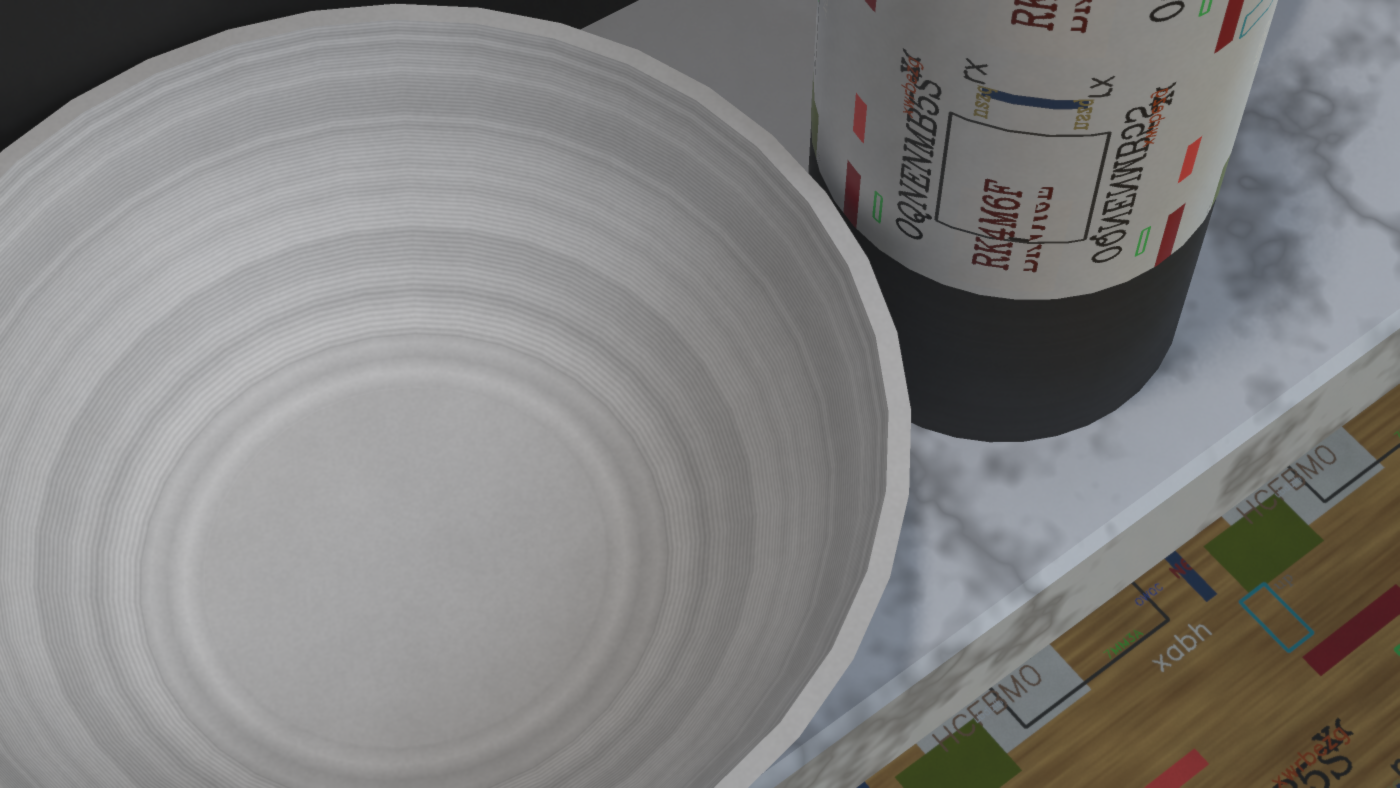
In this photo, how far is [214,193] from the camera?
362 millimetres

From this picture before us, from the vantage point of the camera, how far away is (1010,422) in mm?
363

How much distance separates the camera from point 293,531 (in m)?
0.36

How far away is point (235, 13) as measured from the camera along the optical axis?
358mm

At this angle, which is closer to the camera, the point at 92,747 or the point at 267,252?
the point at 92,747

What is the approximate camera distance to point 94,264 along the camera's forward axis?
0.35 m

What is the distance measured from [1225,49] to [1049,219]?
3.4 centimetres

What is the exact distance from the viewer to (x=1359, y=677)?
1104 mm

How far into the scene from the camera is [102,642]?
0.34 m

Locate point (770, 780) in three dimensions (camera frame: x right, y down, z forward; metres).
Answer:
(0.010, 0.055, 0.341)

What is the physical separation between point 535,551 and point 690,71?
3.74 inches

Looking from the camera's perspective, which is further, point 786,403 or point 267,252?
point 267,252

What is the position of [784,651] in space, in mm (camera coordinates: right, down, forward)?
(11, 34, 320)

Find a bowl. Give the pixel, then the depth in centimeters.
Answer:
(429,419), 36.6 centimeters

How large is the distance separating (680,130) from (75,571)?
108mm

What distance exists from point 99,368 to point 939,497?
12.6 cm

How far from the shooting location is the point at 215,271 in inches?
14.36

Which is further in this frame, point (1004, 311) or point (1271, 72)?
point (1271, 72)
